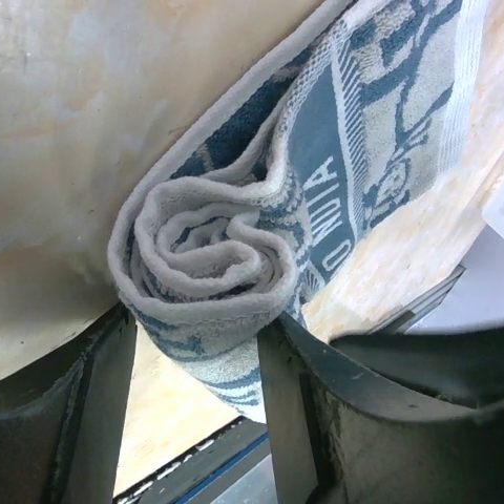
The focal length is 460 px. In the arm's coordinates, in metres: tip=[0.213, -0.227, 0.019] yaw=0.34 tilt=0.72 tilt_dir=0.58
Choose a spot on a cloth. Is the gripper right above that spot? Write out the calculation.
Cloth: at (328, 139)
Where the gripper would land: (192, 310)
Gap right in the picture ≈ 0.057 m
Gap up in the picture ≈ 0.044 m
Picture right, in the arm's axes = (cos(yaw), sin(yaw)) = (cos(0.34), sin(0.34)) = (0.943, 0.333)
Picture up, in the arm's axes = (-sin(yaw), cos(yaw)) = (-0.333, 0.943)
Move = gap right × picture right + gap up × picture up = 0.057 × (0.943, 0.333) + 0.044 × (-0.333, 0.943) = (0.039, 0.060) m
New position = tip + move = (0.213, -0.227) + (0.039, 0.060) = (0.252, -0.167) m
Length of the move = √(0.039² + 0.060²) = 0.072 m
Lined up (within 0.02 m)? 0.072 ≥ 0.02, so no
